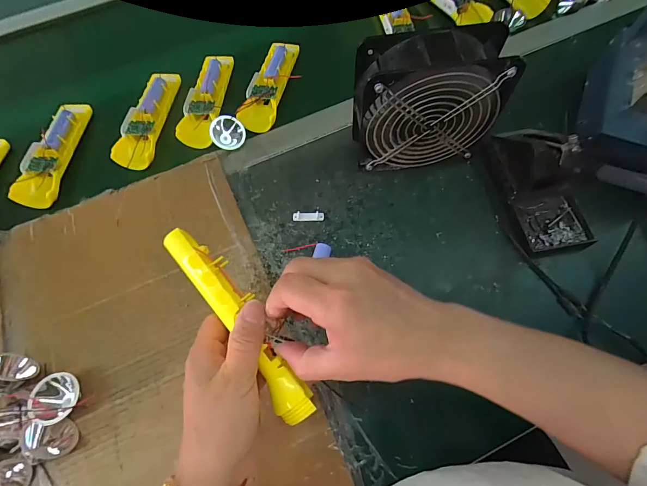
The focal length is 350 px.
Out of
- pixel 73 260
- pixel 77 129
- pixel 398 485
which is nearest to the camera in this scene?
pixel 398 485

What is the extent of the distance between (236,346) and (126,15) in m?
0.542

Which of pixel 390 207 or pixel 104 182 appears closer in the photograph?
pixel 390 207

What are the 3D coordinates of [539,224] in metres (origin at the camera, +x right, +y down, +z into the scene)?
(0.233, -0.020, 0.382)

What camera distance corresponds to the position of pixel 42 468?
12.33 inches

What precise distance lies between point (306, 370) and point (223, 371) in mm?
54

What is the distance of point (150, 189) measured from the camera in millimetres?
422

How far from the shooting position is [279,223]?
414mm

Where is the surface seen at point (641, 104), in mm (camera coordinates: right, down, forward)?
(295, -128, 329)

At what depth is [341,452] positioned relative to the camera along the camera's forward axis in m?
0.323

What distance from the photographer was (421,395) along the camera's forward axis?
13.35 inches

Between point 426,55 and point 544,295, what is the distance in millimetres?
266

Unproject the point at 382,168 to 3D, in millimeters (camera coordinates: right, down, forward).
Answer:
(71, -89, 425)

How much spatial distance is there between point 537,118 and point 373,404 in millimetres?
373

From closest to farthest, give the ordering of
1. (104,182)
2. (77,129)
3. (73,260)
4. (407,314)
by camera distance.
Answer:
(407,314)
(73,260)
(77,129)
(104,182)

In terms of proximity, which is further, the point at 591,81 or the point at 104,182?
the point at 104,182

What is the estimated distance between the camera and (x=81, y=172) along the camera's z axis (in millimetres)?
519

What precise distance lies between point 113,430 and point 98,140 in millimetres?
404

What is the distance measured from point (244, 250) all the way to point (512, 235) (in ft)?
0.969

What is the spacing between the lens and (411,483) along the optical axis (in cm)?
26.4

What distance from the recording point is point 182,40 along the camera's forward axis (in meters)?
0.554

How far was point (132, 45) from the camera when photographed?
1.731 feet
